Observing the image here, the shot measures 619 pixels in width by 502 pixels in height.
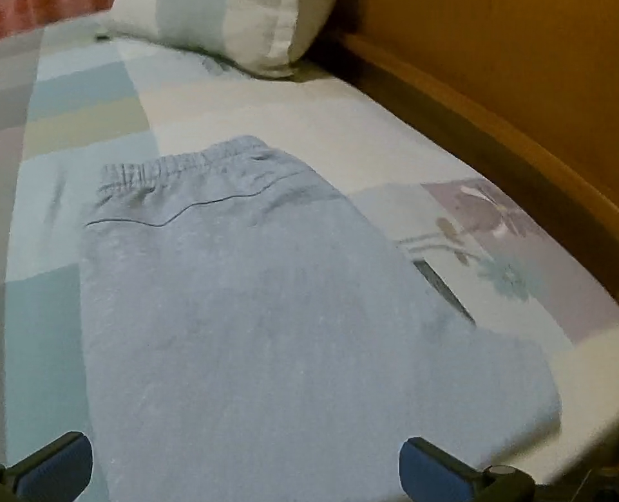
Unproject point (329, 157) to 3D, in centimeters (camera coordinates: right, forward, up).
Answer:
(2.3, 51.7, 10.2)

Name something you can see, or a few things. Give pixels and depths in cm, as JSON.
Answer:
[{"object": "wooden headboard", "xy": [554, 47], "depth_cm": 39.6}, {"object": "folded grey-blue trousers", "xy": [265, 324], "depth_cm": 29.9}]

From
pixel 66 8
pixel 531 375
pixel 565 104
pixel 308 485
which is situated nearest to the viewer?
pixel 308 485

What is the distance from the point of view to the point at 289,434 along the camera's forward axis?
244 millimetres

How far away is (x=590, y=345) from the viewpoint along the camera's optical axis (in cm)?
32.7

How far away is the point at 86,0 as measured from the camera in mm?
1958

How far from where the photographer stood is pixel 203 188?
0.40m

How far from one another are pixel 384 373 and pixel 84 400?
18.5 cm

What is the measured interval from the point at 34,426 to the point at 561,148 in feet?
1.60

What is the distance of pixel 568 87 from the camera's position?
392 mm

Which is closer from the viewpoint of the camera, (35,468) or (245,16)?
(35,468)

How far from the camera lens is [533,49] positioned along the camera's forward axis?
0.42 metres

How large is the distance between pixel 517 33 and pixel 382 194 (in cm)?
23.2

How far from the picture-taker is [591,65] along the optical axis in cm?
36.2

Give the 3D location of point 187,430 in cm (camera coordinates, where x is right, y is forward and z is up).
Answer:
(-6.3, 23.4, -9.3)

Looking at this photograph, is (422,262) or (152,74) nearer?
(422,262)

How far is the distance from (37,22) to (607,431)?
2.55m

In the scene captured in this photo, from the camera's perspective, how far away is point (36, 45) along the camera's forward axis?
3.327ft
